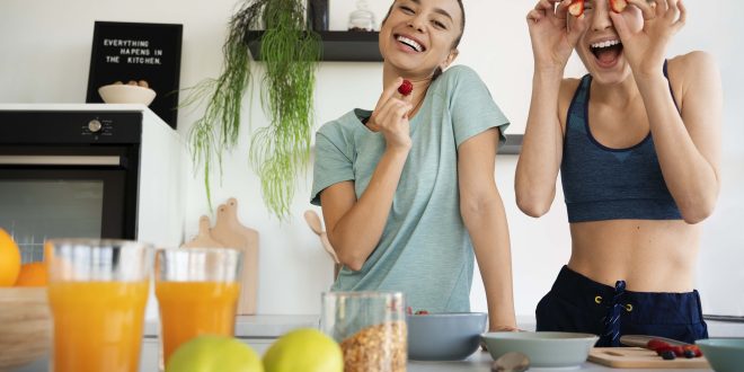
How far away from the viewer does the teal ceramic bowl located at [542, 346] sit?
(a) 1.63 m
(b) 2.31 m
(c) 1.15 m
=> a
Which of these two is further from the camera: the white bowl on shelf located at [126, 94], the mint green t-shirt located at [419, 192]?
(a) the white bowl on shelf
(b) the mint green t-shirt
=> a
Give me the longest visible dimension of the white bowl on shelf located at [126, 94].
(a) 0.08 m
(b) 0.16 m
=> b
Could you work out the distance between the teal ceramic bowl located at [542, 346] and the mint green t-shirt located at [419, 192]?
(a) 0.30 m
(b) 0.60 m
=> b
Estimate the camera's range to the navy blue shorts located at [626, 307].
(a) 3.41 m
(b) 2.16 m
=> b
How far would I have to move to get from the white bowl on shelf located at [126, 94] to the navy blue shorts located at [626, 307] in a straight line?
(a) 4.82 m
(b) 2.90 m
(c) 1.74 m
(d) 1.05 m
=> c
